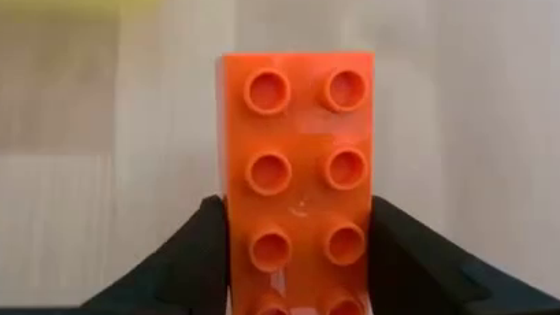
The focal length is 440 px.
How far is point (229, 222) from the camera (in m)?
0.09
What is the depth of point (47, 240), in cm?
15.1
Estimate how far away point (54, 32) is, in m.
0.16
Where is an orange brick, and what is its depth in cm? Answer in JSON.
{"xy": [293, 95], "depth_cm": 8.8}
